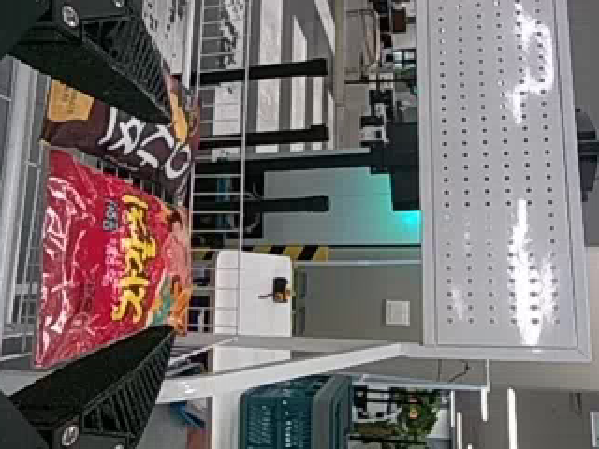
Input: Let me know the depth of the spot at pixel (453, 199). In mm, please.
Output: roughly 502 mm
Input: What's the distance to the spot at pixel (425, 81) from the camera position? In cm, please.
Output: roughly 53.1 cm
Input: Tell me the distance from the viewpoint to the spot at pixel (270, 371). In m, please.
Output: roughly 0.360 m
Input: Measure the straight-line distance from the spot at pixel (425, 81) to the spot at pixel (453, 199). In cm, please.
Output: roughly 16.5 cm
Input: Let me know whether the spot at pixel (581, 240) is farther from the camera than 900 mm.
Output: no
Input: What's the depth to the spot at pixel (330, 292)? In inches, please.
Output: roughly 80.9 in
